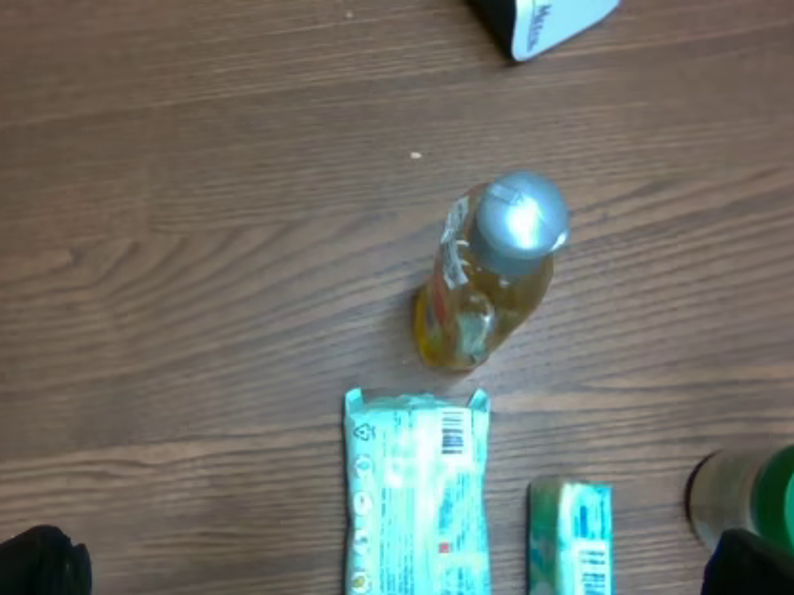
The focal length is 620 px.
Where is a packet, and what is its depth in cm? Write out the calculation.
Location: (417, 437)
Edges: (350, 516), (483, 516)
Apparent span = 483 − 350 = 133 px
Actual span ≈ 6.9 cm
Distance = focal length × actual span / apparent span = 620 × 6.9 / 133 = 32.2 cm
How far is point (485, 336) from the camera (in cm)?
27.0
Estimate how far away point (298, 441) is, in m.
0.350
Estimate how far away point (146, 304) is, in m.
0.366
